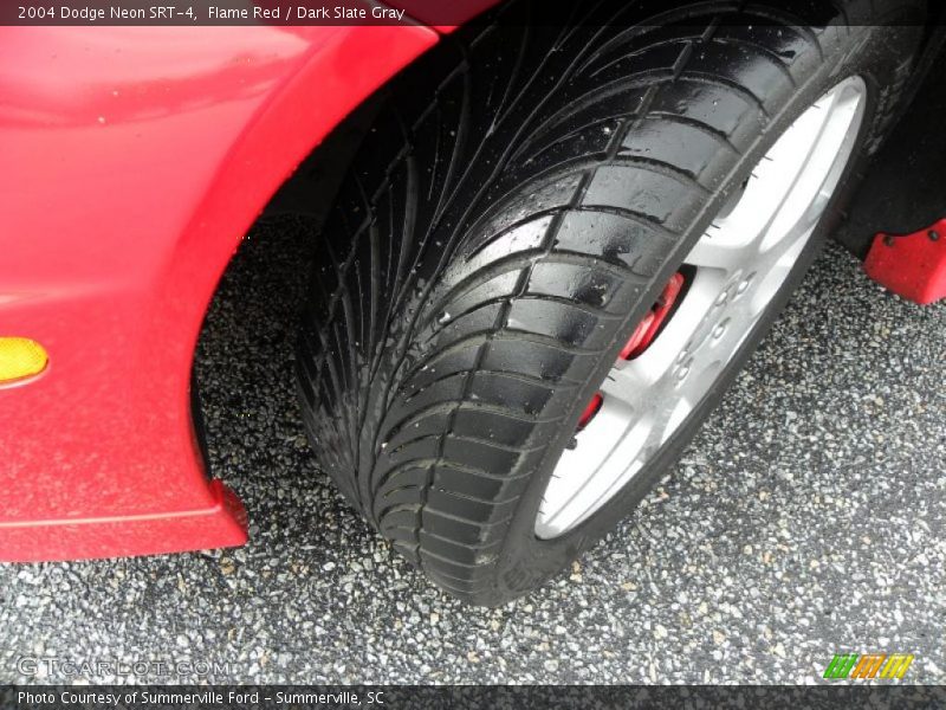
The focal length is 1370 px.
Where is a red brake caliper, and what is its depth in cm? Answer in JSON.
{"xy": [641, 336], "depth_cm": 112.7}
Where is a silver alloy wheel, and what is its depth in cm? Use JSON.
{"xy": [710, 311], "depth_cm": 112.7}
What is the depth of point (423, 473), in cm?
104.6
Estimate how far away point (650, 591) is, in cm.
127.3
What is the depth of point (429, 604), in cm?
125.1
